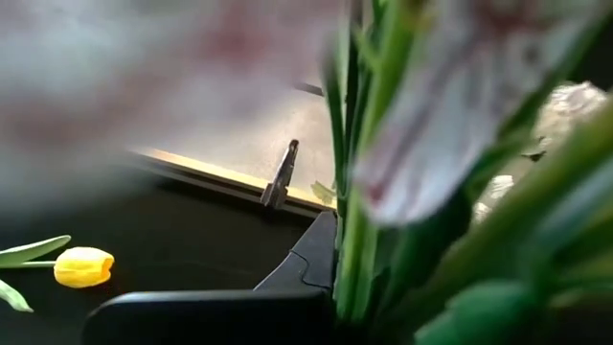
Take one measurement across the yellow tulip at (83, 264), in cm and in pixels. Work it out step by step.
True size: about 3.3 cm
Opposite edges: (83, 247), (83, 287)
Apparent size = 287 - 247 = 40 px
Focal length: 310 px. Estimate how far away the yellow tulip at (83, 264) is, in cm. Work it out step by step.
Depth = focal length * true size / apparent size = 310 * 3.3 / 40 = 25.6 cm
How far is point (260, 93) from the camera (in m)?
0.470
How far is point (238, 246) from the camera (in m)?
0.331
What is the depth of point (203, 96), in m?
0.443
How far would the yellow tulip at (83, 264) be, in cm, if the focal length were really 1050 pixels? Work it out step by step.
Depth = focal length * true size / apparent size = 1050 * 3.3 / 40 = 86.6 cm
